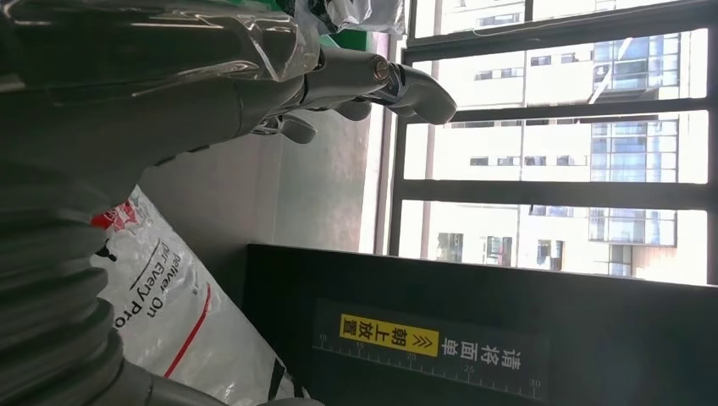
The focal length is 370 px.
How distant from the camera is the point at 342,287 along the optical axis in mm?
314

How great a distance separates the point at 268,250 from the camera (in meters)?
0.35

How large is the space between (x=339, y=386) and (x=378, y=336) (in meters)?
0.06

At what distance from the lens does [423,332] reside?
0.28 metres

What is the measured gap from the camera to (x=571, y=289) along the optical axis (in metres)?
0.24

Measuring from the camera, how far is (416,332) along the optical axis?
0.929 ft

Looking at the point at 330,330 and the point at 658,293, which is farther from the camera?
the point at 330,330

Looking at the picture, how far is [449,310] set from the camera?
0.27 meters

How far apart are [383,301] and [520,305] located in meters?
0.10

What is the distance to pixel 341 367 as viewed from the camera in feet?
1.01

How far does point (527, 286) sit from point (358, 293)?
131mm

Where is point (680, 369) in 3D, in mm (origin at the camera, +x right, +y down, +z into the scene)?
(194, 103, 219)

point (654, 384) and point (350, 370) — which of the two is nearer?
point (654, 384)

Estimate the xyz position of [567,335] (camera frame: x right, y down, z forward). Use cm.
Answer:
(13.9, 9.0, 24.2)

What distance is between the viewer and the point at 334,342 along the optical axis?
313 mm

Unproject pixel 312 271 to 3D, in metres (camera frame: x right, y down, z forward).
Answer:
(-0.043, 0.064, 0.329)

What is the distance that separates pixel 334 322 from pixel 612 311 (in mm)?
205

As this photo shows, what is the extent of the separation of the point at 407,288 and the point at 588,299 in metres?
0.12

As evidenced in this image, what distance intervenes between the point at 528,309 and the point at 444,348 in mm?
68

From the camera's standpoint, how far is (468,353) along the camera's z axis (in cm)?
26.6
